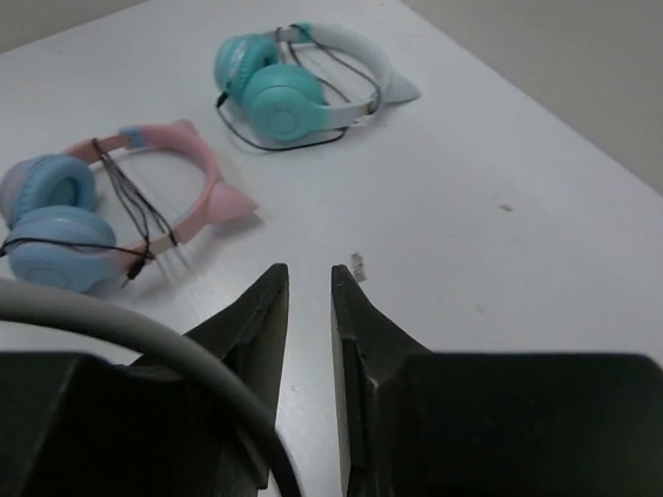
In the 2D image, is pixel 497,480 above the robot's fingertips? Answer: no
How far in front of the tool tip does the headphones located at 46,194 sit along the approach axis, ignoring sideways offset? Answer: 20 centimeters
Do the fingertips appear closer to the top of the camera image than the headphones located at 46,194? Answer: no
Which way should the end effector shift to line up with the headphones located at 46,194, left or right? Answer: left
